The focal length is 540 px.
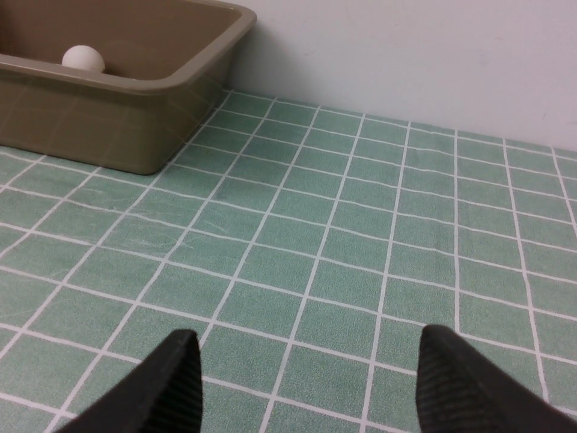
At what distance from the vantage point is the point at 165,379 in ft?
0.300

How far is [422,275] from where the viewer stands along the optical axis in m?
0.377

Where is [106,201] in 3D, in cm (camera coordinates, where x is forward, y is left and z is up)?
(40.8, 13.5, 1.1)

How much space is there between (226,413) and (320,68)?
1.318ft

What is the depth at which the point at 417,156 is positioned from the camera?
52.4cm

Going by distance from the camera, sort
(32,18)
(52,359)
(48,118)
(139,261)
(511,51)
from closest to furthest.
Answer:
1. (52,359)
2. (139,261)
3. (48,118)
4. (511,51)
5. (32,18)

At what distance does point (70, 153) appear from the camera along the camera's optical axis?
17.33 inches

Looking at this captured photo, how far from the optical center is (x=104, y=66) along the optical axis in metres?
0.571

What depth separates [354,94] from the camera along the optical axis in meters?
0.583

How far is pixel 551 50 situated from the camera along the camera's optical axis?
1.692 feet

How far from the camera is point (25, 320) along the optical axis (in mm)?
305

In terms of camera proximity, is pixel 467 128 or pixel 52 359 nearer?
pixel 52 359

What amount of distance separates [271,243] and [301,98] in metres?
0.259

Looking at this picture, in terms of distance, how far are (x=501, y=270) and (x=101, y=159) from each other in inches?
12.46

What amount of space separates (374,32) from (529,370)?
1.171ft

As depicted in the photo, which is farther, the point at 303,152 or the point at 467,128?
the point at 467,128

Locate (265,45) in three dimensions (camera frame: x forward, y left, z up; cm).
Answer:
(57.3, 2.4, 17.8)

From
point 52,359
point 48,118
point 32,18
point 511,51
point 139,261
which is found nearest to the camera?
point 52,359

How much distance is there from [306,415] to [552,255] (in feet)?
0.812

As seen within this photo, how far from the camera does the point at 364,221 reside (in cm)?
42.3

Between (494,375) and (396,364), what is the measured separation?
22.6 cm

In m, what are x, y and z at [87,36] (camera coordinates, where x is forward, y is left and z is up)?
(0.574, 0.208, 0.186)
